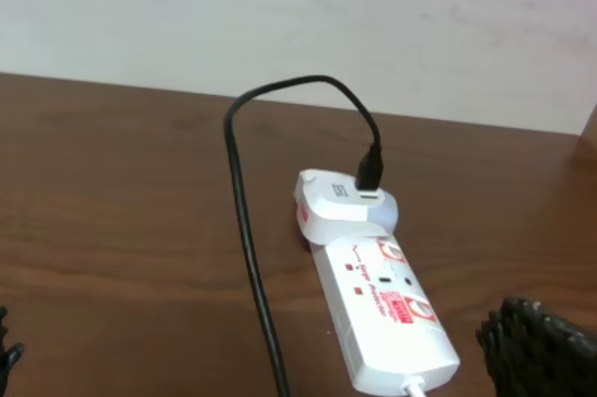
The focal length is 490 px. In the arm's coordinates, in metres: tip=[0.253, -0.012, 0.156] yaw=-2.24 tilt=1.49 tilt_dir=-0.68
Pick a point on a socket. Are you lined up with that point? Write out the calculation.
Socket: pixel (375, 303)
Spot straight below the gripper: below the picture
Offset right in the picture ~ 0.102 m
Offset up in the picture ~ 0.158 m
Picture right, in the arm's axes = (cos(yaw), sin(yaw)) = (cos(-2.24), sin(-2.24)) = (-0.620, -0.784)
Picture up, in the arm's axes = (-sin(yaw), cos(yaw)) = (0.784, -0.620)
Move = offset right * picture right + offset up * picture up = 0.102 * (-0.620, -0.784) + 0.158 * (0.784, -0.620) = (0.061, -0.178) m
New position = tip + move = (0.253, -0.012) + (0.061, -0.178) = (0.314, -0.190) m
Distance to move = sqrt(0.061**2 + (-0.178)**2) = 0.188 m
Lined up (within 0.02 m)? 0.188 >= 0.02, so no
